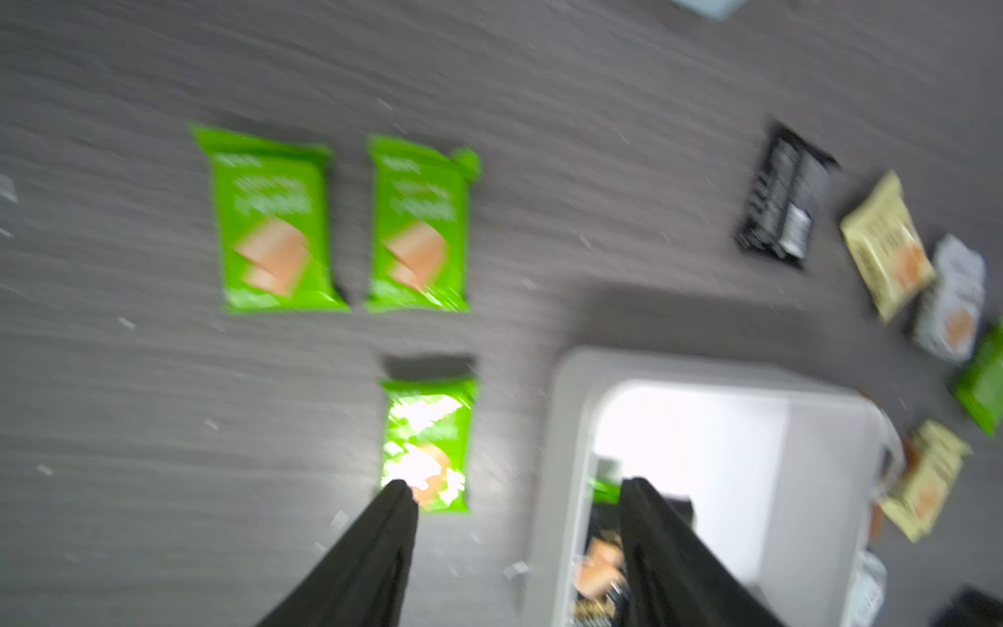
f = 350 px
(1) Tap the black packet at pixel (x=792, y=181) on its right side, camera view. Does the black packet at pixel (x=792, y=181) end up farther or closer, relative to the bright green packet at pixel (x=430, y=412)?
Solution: closer
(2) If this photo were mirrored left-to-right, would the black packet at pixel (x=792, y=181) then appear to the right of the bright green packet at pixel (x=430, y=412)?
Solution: no
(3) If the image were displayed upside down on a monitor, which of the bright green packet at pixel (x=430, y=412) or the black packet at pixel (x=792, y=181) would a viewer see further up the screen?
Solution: the bright green packet
